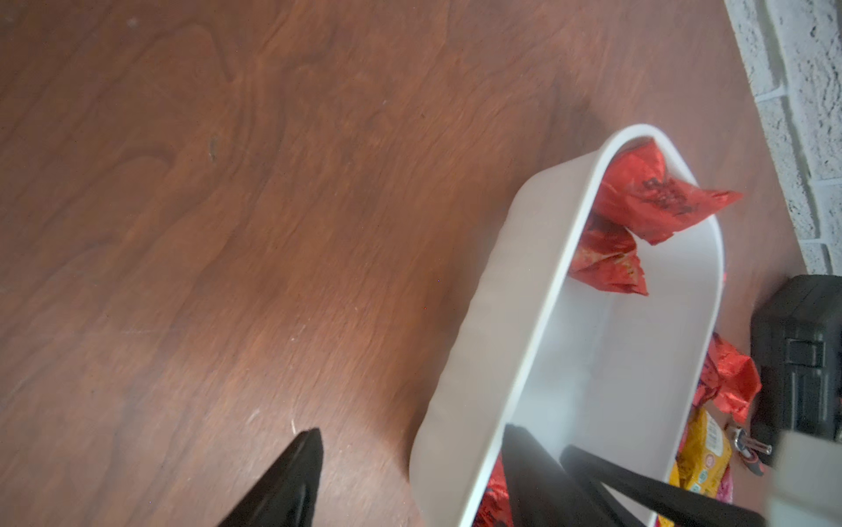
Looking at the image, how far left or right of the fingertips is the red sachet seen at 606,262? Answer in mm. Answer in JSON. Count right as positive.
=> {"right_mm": 135}
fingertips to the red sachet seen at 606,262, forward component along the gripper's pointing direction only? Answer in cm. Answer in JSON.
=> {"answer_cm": 12.6}
